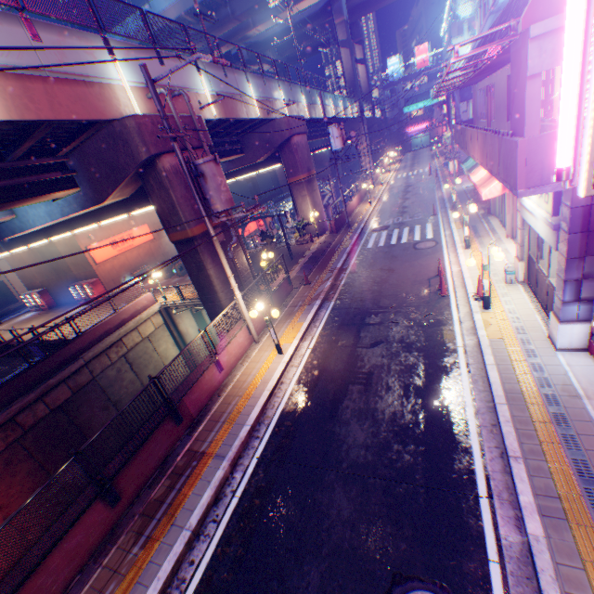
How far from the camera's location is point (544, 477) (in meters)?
5.47

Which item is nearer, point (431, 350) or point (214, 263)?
point (431, 350)

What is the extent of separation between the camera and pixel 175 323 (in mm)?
21609

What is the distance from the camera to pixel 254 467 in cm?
764

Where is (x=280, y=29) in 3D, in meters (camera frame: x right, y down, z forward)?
(-2.46, -40.51, 44.94)

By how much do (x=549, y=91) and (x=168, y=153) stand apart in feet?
41.6

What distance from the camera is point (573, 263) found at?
6.85m

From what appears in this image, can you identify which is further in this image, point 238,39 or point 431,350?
point 238,39

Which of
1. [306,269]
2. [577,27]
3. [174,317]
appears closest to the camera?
[577,27]

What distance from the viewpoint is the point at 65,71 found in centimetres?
896

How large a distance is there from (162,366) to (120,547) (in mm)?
15384

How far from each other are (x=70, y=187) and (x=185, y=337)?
12577 millimetres

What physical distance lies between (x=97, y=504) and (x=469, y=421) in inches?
347

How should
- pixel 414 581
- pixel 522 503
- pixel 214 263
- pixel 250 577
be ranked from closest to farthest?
pixel 414 581
pixel 522 503
pixel 250 577
pixel 214 263

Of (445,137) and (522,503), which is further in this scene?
(445,137)

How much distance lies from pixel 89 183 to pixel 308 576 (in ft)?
47.8

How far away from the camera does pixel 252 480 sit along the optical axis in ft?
24.1

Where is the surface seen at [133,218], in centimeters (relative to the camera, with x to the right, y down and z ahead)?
(-1591, -762, 2884)

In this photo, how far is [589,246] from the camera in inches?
259

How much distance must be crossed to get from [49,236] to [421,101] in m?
79.7

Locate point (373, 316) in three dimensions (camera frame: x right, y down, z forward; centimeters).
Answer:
(319, 79, 1237)

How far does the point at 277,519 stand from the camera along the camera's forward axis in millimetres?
6363

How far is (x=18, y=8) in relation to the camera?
7.90m
